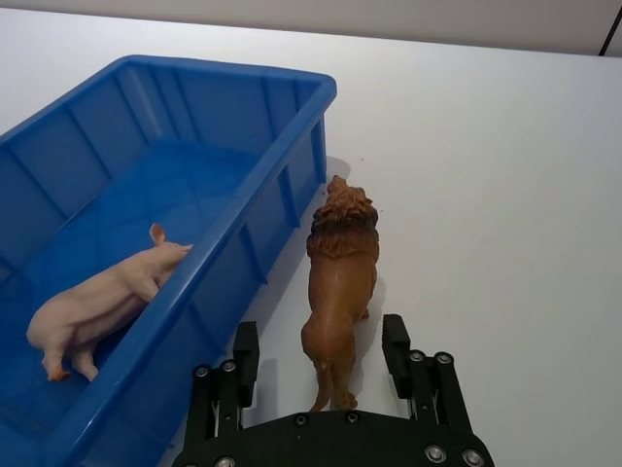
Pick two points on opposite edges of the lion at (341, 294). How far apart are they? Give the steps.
Physical size: about 3.1 cm
Opposite edges: (308, 292), (372, 296)
Size in the image = sqrt((372 - 308)^2 + (296 - 292)^2) = 64 px
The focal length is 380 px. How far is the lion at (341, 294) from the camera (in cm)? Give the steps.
Distance = focal length * physical size / size in the image = 380 * 3.1 / 64 = 18.4 cm
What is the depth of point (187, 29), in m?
0.51
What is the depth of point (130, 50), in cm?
48.2
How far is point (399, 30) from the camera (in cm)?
43.2
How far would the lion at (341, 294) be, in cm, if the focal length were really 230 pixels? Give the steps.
Distance = focal length * physical size / size in the image = 230 * 3.1 / 64 = 11.1 cm
